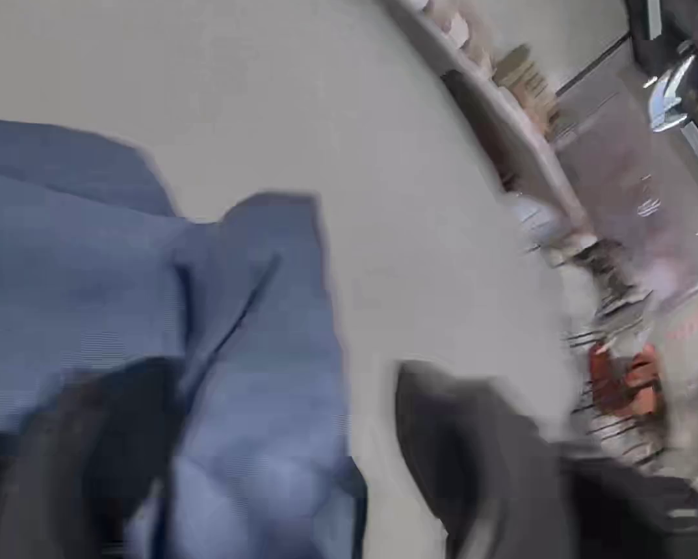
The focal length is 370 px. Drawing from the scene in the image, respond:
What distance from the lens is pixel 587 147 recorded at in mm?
5981

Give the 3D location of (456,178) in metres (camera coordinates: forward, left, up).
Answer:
(0.510, -0.159, 0.139)

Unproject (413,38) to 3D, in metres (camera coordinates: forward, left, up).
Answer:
(1.935, -0.449, 1.452)

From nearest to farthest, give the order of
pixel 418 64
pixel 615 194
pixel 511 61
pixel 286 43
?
pixel 286 43 → pixel 418 64 → pixel 511 61 → pixel 615 194

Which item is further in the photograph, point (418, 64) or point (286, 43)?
point (418, 64)

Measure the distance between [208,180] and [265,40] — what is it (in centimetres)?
20.7

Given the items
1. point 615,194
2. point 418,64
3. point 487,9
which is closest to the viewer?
point 418,64

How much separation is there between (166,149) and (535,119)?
18.738 ft

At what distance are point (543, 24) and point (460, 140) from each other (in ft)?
14.157

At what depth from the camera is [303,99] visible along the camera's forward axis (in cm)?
29.0

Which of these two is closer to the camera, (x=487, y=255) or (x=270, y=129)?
(x=270, y=129)

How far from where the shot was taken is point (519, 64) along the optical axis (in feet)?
12.027

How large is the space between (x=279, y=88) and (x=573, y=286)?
4242 millimetres

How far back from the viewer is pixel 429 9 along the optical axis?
225.5cm

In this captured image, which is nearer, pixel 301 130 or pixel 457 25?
pixel 301 130

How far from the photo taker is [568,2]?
304.0cm

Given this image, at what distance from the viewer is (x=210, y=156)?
7.33 inches

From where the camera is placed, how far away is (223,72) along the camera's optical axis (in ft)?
0.734

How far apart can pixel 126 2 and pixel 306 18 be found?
0.289 meters

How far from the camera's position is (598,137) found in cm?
576.3

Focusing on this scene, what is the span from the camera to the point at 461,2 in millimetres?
2646

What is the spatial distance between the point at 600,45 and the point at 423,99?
18.490ft

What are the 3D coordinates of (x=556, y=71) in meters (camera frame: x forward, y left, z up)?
(4.155, -3.061, 2.697)
